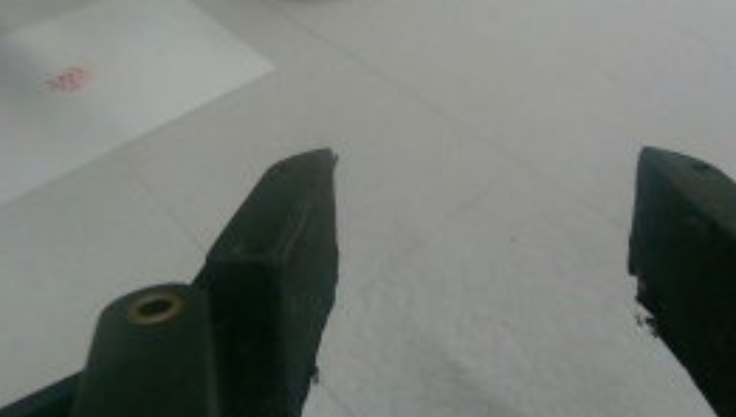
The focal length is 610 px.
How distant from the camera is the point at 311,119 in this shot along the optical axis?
0.719ft

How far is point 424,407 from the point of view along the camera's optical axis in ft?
0.48

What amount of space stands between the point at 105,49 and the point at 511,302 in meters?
0.20

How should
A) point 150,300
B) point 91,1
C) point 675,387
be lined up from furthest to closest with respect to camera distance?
point 91,1
point 675,387
point 150,300

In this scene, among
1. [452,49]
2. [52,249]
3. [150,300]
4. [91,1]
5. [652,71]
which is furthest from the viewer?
[91,1]

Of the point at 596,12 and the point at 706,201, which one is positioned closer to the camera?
the point at 706,201

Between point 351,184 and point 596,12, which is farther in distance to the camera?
point 596,12

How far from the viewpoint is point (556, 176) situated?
190 millimetres

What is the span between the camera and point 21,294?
18.1 centimetres

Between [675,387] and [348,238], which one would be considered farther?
[348,238]

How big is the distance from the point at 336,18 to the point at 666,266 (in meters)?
0.21

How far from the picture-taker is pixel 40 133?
227 millimetres

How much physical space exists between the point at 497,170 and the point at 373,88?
6.1 cm

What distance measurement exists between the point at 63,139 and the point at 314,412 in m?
0.14

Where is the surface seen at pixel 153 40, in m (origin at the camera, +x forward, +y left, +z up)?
(0.262, 0.089, 0.071)

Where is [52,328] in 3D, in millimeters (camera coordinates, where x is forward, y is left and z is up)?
(172, 82, -31)

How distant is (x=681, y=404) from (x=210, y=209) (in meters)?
0.14

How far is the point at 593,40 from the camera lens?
0.775 ft

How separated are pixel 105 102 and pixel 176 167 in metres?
0.05

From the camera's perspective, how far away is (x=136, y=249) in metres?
0.19

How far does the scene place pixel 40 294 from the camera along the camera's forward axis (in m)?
0.18

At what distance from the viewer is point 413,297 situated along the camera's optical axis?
6.54 inches

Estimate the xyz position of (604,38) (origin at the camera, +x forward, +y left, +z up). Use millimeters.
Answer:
(237, -97, 69)
